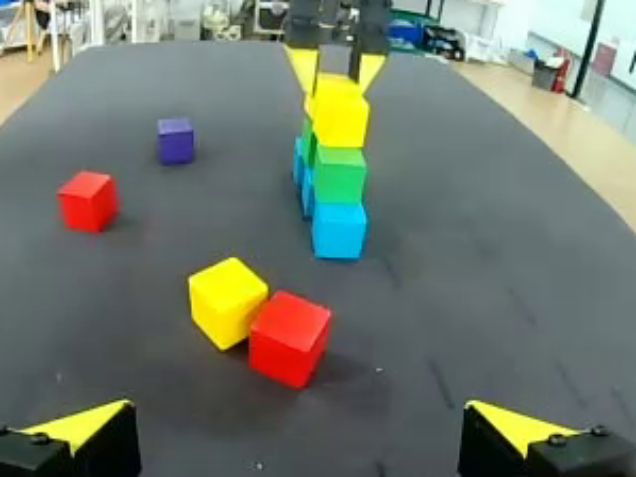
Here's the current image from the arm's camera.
Input: Which side of the purple cube @ (171, 128) is the inner side, facing the red cube @ (290, 329), in the image, right or left?
Output: right
Input: Sweeping the yellow cube @ (228, 292) farther from the green cube @ (341, 169): fingers go on which side of the yellow cube @ (228, 292), left or right, in the camera view?
Output: right
Input: If you moved straight from the lens to each object at the same pace, which trip, to the red cube @ (290, 329) or the purple cube @ (171, 128), would be slower?
Output: the purple cube
Input: With pixel x growing to the right, is the x of the yellow cube @ (228, 292) minus the x of the light blue cube @ (341, 222) negative or positive?
Output: negative
Input: When pixel columns are numbered from the left, which object has the smaller column index, the red cube @ (290, 329) or the purple cube @ (171, 128)?
Output: the purple cube
